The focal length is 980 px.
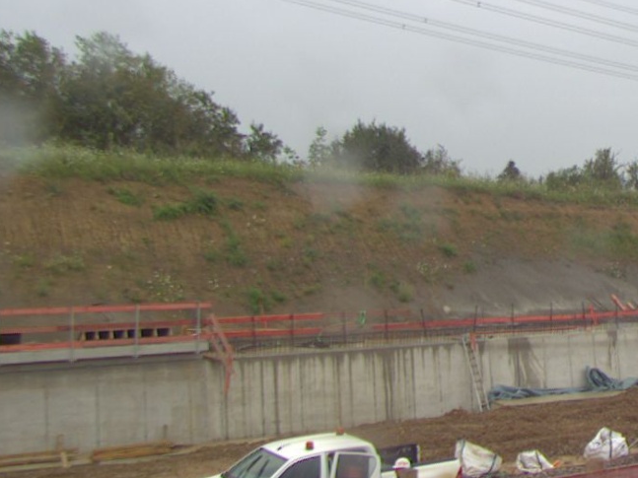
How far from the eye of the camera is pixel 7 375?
28.8m

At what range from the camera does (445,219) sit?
4329 centimetres

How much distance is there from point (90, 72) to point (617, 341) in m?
29.6

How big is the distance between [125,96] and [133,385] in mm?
25485

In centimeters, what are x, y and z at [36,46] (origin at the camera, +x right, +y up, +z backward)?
(-1352, 917, -5407)

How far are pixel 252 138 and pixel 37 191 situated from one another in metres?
23.0

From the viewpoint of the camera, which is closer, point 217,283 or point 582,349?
point 217,283

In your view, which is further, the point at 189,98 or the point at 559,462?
the point at 189,98

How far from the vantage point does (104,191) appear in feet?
126

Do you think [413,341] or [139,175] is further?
[139,175]

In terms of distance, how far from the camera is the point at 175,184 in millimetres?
39875

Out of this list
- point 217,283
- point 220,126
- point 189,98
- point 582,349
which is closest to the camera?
point 217,283

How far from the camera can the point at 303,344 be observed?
33374mm

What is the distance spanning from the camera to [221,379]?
102 feet

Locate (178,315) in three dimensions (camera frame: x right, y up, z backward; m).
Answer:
(-4.30, -2.42, -33.42)

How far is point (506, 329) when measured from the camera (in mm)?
37166

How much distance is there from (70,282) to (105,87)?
63.0 feet

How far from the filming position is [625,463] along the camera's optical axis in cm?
2220

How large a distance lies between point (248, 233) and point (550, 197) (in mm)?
17085

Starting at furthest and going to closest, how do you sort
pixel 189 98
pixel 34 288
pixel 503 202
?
pixel 189 98 > pixel 503 202 > pixel 34 288

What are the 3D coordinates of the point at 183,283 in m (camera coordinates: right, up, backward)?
(-4.32, -1.46, -34.94)

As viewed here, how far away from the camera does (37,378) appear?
29083mm

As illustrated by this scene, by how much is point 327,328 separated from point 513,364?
7.32 m
